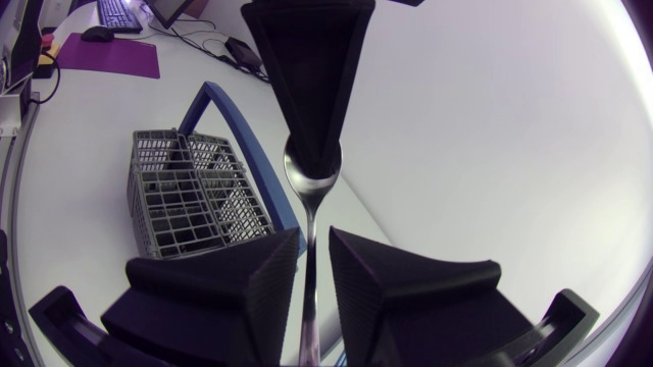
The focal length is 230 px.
Point (396, 176) lies at a distance from the metal spoon at (309, 184) of about 65.7 cm.
Point (205, 126) lies at a distance from point (391, 253) of about 54.1 cm.
Point (405, 175) lies at a distance from point (423, 111) of about 21.3 cm.
Point (432, 38) lies at a distance from point (152, 71) of about 86.3 cm.
The distance between the camera and the metal spoon at (309, 184) comes out to 11.5 cm.
From the lens, point (391, 253) is about 6.3 cm away.
Given point (205, 126) and point (396, 176), the farther one from the lens is point (396, 176).
